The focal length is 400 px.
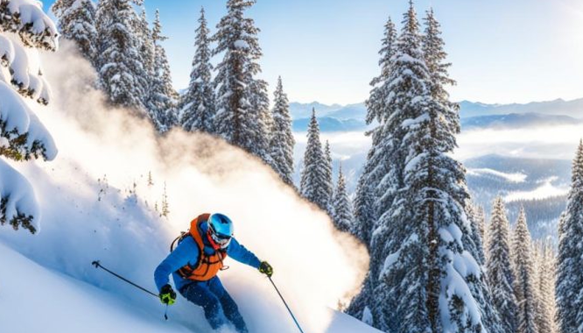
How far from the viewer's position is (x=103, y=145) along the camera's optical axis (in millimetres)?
18186

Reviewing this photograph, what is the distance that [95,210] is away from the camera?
372 inches

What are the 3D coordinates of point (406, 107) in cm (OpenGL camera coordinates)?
(432, 220, -1557)

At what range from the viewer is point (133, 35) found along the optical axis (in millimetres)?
25295

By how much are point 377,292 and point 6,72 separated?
15.7 meters

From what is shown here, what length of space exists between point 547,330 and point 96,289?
138 feet

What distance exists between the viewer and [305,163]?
35729 millimetres

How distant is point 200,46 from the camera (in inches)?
1233

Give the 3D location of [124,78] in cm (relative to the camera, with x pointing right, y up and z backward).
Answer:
(-1009, 527, -2404)

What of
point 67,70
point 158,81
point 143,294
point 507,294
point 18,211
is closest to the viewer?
point 18,211

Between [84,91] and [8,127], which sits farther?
[84,91]

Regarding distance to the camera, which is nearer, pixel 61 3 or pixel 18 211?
pixel 18 211

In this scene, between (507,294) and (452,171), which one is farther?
(507,294)

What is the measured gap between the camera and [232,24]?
25409 mm

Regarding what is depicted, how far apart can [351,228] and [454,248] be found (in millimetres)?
16953

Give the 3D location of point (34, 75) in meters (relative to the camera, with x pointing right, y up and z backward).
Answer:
(-3.68, 1.29, -5.63)

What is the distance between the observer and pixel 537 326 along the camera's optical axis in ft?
116

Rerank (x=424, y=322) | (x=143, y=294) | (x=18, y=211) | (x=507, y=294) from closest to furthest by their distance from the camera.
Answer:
(x=18, y=211) < (x=143, y=294) < (x=424, y=322) < (x=507, y=294)

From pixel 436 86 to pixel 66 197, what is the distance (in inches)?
539

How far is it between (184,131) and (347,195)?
1439 cm

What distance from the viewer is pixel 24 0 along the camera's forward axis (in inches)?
213

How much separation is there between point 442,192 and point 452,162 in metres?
1.13

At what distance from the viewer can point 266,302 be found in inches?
322
